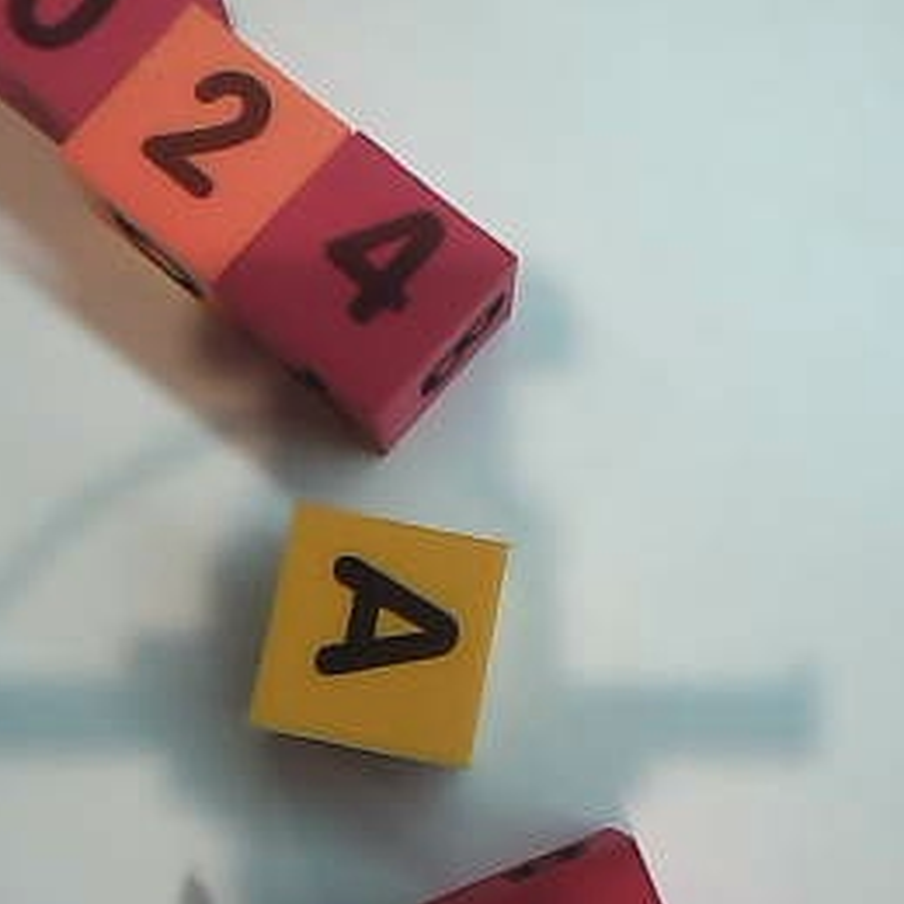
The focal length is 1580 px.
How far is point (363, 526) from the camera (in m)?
0.352
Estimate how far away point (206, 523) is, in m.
0.405
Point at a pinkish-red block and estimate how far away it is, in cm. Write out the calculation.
Location: (366, 283)
Edges: (299, 371), (445, 203)
Span in pixels = √((445 − 299)² + (371 − 203)²) = 223 px
Actual span ≈ 5.2 cm
Distance = focal length × actual span ÷ span in pixels = 1580 × 5.2 ÷ 223 = 36.8 cm
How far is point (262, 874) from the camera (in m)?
0.386
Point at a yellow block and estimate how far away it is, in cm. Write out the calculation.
Location: (380, 620)
Edges: (358, 744), (404, 523)
Span in pixels = √((404 − 358)² + (744 − 523)²) = 226 px
Actual span ≈ 4.9 cm
Distance = focal length × actual span ÷ span in pixels = 1580 × 4.9 ÷ 226 = 34.3 cm
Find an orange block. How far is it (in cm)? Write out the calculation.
Location: (203, 140)
Edges: (126, 228), (270, 68)
Span in pixels = √((270 − 126)² + (228 − 68)²) = 215 px
Actual span ≈ 5.1 cm
Distance = focal length × actual span ÷ span in pixels = 1580 × 5.1 ÷ 215 = 37.5 cm
